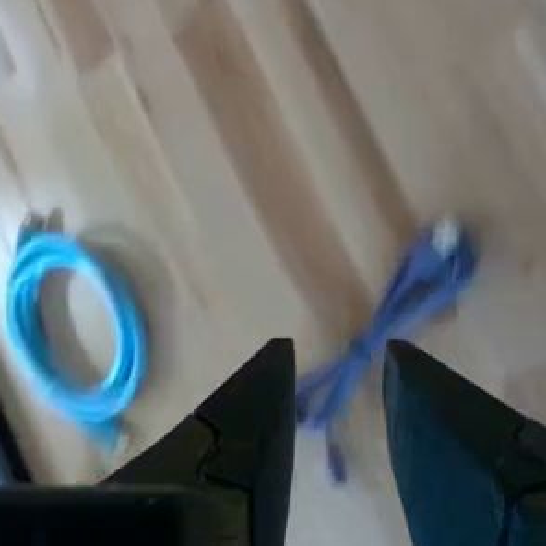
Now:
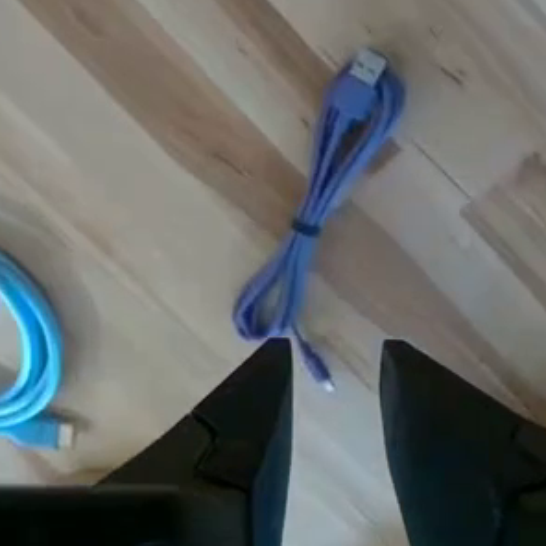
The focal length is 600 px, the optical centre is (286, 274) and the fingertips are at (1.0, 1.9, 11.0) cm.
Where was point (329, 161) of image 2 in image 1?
[394, 302]
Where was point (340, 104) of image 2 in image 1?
[418, 255]
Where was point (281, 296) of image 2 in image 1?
[325, 394]
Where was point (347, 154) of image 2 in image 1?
[411, 301]
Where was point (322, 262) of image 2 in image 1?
[368, 381]
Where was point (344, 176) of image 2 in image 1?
[406, 318]
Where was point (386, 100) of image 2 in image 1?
[454, 271]
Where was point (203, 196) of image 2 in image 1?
[290, 291]
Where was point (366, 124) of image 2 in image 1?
[431, 284]
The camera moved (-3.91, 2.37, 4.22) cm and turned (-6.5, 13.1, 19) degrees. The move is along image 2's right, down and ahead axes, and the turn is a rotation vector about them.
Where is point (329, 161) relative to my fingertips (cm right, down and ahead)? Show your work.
Same point in image 1: (394, 302)
Lens distortion: small
With the camera's turn undone = (394, 302) rotated by (6.5, -13.1, -19) degrees = (250, 221)
Disparity in x = 250 - 329 = -79 px
Pixels from centre = 250 - 286 = -36 px
Depth = (focal length · move right - pixels from centre · move ahead) / disparity = (600 · (-3.91) - (-36) · 4.22) / (-79) = (-2346 - (-151.92)) / (-79) = -2194.08 / (-79) = 27.8 cm
Right of the camera = (x - centre x) · depth / focal length = (329 - 286) · 27.8 / 600 = 2.0 cm
Down from the camera = (y - centre y) · depth / focal length = (161 - 274) · 27.8 / 600 = -5.2 cm
From the fingertips = (right, down, depth) - fingertips = (2.0, -5.2, 27.8) - (1.0, 1.9, 11.0) = (1.0, -7.1, 16.8) cm
Between the fingers? no
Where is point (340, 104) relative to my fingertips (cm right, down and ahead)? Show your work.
Same point in image 1: (418, 255)
Lens distortion: small
With the camera's turn undone = (418, 255) rotated by (6.5, -13.1, -19) degrees = (257, 169)
Disparity in x = 257 - 340 = -83 px
Pixels from centre = 257 - 286 = -29 px
Depth = (focal length · move right - pixels from centre · move ahead) / disparity = (600 · (-3.91) - (-29) · 4.22) / (-83) = (-2346 - (-122.38)) / (-83) = -2223.62 / (-83) = 26.8 cm
Right of the camera = (x - centre x) · depth / focal length = (340 - 286) · 26.8 / 600 = 2.4 cm
Down from the camera = (y - centre y) · depth / focal length = (104 - 274) · 26.8 / 600 = -7.6 cm
From the fingertips = (right, down, depth) - fingertips = (2.4, -7.6, 26.8) - (1.0, 1.9, 11.0) = (1.4, -9.5, 15.8) cm
Between the fingers? no
